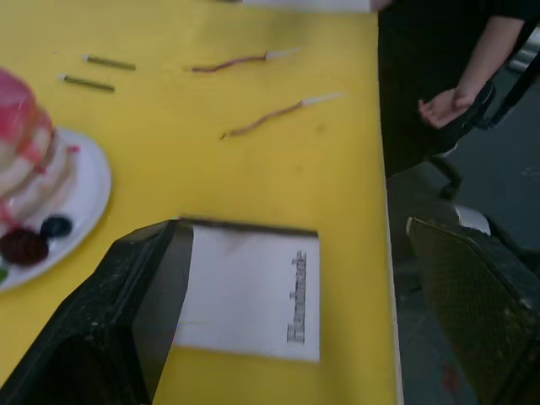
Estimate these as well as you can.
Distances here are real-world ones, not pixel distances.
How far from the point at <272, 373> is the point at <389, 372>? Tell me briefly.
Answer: Straight line: 52mm.
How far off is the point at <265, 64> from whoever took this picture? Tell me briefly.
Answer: 302mm, roughly.
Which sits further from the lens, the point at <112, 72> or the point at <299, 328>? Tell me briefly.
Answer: The point at <112, 72> lies farther out.
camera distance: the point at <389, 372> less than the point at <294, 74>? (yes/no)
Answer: Yes.
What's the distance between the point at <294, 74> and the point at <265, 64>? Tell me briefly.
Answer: They're about 30mm apart.
